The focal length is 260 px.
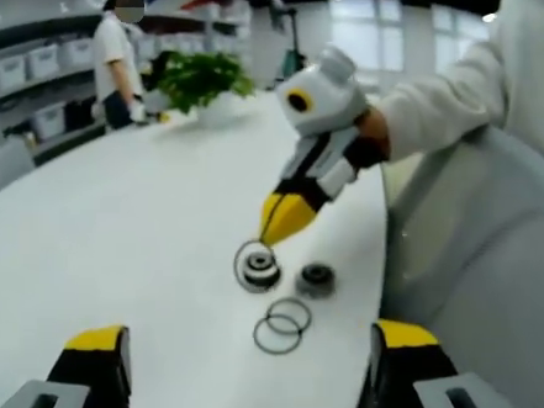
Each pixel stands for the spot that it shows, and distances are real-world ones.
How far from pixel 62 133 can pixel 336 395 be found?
8.011 ft

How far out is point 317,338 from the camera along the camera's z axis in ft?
0.71

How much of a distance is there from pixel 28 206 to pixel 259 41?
5.07 metres

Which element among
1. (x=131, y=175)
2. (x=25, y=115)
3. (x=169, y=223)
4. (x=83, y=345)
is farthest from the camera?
(x=25, y=115)

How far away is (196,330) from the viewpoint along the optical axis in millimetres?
224

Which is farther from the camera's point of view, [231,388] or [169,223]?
[169,223]

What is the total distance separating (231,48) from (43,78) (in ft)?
9.44

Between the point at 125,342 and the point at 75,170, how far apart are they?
0.84 meters

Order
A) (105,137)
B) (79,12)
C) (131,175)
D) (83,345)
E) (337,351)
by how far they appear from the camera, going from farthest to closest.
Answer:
1. (79,12)
2. (105,137)
3. (131,175)
4. (337,351)
5. (83,345)

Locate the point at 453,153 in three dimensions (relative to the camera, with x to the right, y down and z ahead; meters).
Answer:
(0.257, -0.070, 0.300)

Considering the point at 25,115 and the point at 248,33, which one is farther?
the point at 248,33

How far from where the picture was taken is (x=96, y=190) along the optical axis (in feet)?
1.71

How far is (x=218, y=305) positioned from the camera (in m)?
0.25

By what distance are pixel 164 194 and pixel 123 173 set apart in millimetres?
220

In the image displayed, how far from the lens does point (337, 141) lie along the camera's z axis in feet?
0.78

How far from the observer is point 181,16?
2.34m

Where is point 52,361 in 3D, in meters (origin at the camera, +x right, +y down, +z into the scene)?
(-0.224, 0.169, 0.164)

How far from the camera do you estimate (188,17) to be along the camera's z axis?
7.999 ft

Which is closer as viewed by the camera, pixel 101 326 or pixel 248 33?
pixel 101 326

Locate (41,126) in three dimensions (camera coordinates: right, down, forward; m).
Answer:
(-1.873, -0.660, 1.467)

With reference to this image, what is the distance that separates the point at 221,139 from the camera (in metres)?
0.77

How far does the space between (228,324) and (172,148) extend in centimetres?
63.7

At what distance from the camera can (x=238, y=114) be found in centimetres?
110.9
